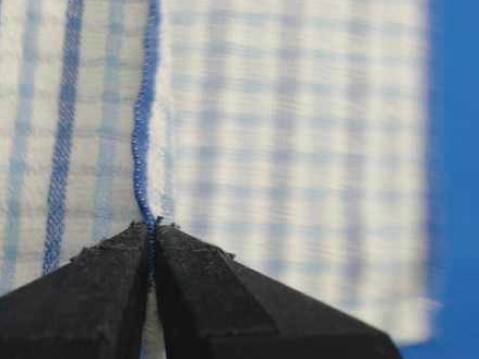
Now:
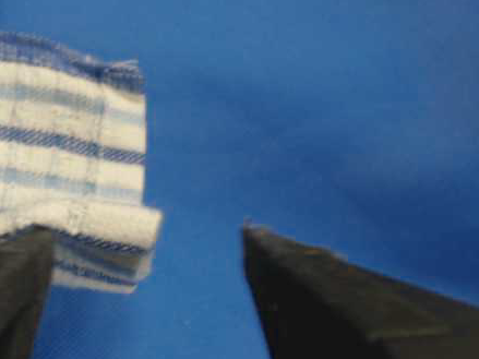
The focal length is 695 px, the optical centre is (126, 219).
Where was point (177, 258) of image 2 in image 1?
out of view
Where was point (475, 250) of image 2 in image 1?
out of view
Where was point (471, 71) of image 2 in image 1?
out of view
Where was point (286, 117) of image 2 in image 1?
out of view
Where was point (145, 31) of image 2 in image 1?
out of view
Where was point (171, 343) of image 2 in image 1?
out of view
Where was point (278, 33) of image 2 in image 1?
out of view
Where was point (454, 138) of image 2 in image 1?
out of view
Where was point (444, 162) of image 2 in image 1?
out of view
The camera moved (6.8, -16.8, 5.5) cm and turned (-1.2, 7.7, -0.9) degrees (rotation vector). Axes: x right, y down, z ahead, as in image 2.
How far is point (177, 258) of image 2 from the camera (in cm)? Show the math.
Match in image 1: out of view, so can't triangulate
Estimated depth ≈ 24.2 cm
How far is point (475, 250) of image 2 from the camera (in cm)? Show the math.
Match in image 1: out of view, so can't triangulate
Estimated depth ≈ 27.1 cm
